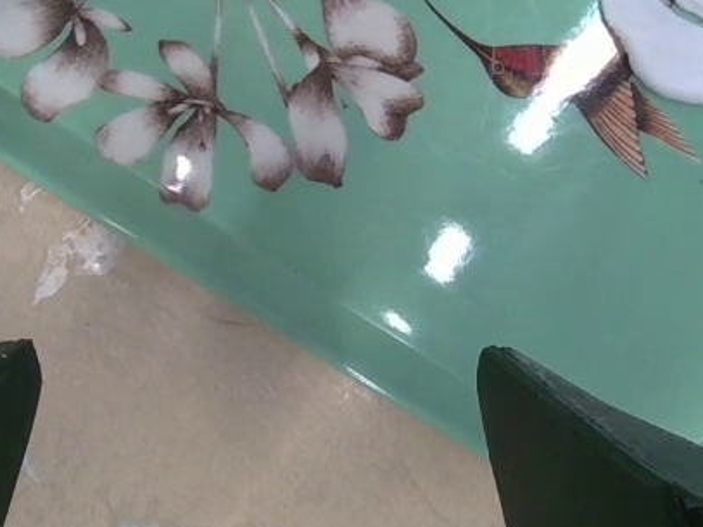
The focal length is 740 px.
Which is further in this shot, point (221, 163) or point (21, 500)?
point (21, 500)

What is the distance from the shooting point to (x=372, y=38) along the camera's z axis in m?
0.187

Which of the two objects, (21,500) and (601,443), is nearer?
(601,443)

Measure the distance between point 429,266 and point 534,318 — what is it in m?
0.035

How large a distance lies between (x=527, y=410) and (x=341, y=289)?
95 mm

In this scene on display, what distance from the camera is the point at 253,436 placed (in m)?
0.224

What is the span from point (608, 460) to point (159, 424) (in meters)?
0.158

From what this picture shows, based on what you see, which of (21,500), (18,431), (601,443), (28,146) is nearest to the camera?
(601,443)

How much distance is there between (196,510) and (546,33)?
0.563 ft

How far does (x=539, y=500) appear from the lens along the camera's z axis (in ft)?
0.377

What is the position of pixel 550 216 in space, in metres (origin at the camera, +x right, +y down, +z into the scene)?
(0.054, -0.013, 0.207)

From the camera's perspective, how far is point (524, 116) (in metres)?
0.197

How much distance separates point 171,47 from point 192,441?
115mm

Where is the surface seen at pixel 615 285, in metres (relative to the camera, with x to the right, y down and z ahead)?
(0.074, 0.006, 0.216)

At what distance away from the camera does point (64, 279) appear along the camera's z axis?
203 mm

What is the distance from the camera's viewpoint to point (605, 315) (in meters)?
0.219

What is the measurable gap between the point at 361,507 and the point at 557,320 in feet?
0.274

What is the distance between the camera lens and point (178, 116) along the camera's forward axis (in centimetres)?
18.9

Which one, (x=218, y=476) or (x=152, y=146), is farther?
(x=218, y=476)

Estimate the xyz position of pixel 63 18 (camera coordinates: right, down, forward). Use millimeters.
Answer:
(-72, -61, 178)

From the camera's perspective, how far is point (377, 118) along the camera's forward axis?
19.4 cm

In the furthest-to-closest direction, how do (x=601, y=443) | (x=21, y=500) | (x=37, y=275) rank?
(x=21, y=500), (x=37, y=275), (x=601, y=443)

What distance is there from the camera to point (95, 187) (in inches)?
7.28
